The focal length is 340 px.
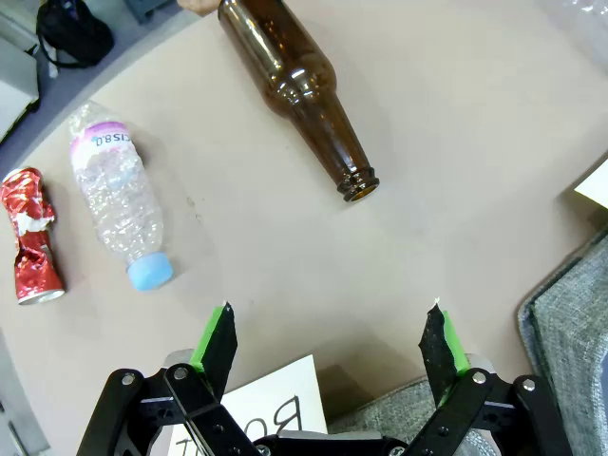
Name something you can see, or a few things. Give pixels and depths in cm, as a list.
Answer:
- crushed red can [30, 253]: 24.7 cm
- plastic bottle [119, 204]: 22.5 cm
- table [457, 142]: 23.5 cm

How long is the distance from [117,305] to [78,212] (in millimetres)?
98

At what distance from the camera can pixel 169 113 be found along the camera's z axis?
0.869 ft

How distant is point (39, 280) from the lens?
24.2 centimetres

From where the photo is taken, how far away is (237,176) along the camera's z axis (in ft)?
0.828

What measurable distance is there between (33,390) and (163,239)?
248 millimetres

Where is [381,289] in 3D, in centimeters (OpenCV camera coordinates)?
(4.9, 3.0, 23.3)

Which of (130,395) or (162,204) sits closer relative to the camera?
(130,395)

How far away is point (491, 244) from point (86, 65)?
1.981m

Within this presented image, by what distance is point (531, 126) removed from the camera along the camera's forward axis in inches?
8.99

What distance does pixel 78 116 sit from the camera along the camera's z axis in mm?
237

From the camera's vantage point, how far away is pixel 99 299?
257 millimetres

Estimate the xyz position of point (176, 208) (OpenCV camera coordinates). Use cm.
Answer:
(-10.6, -2.9, 25.6)

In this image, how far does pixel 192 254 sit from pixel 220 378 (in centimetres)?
15.4

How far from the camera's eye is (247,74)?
10.22 inches

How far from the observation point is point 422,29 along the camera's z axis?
0.806 ft

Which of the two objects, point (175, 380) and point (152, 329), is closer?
point (175, 380)

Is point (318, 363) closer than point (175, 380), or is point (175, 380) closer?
point (175, 380)
